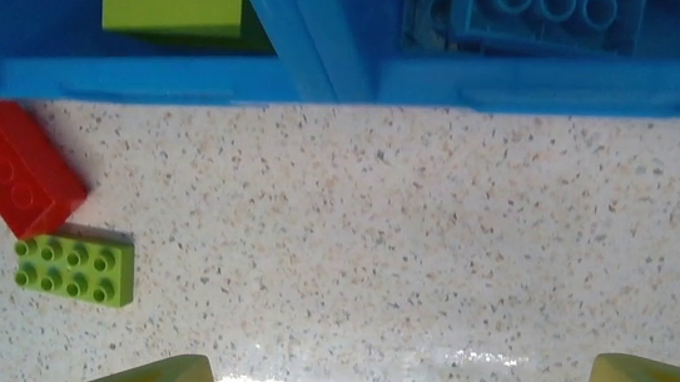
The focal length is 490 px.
**Question:** the red brick near column 28, row 187 less than 500 millimeters from the end effector fingertips
Reply YES or NO.
**Answer:** YES

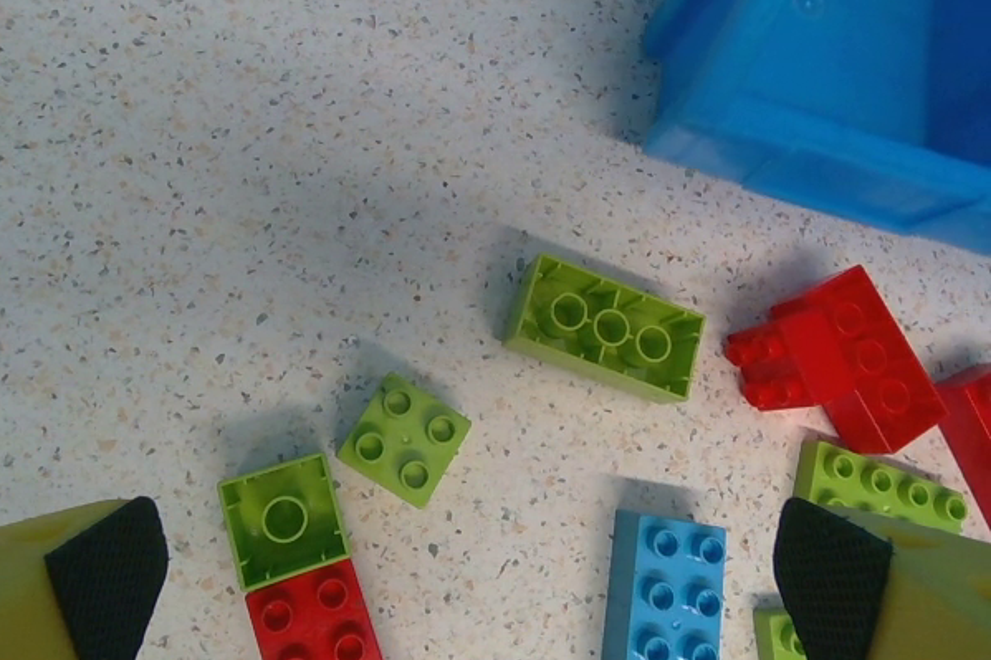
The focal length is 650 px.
**Question:** the long upturned green brick near column 608, row 326 less than 400 millimeters from the end effector fingertips
Reply YES or NO.
**Answer:** YES

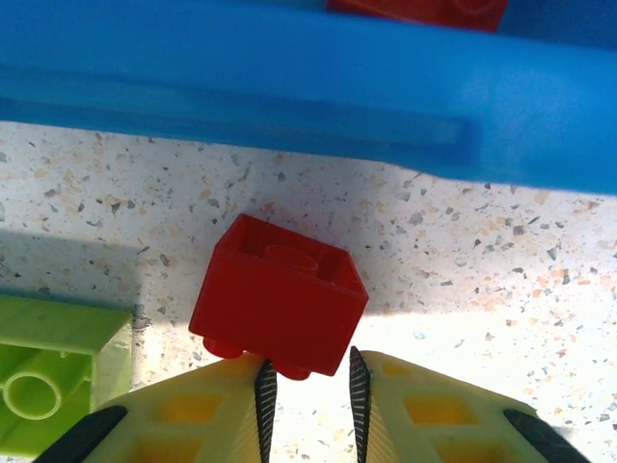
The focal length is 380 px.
**Question:** the red brick less than 60 millimeters from the end effector fingertips
Reply YES or NO.
**Answer:** YES

